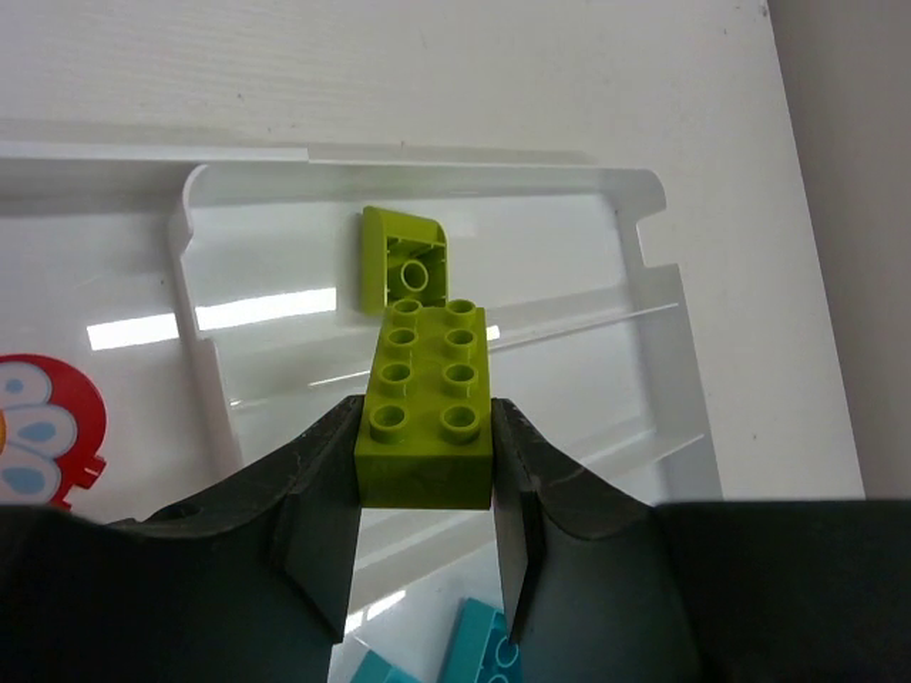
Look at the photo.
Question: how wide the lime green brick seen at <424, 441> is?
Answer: I'd estimate 1.2 inches.

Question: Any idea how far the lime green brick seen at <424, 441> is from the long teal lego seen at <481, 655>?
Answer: It's about 6.0 inches.

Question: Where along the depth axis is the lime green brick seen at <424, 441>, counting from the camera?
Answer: 5.0 inches, roughly.

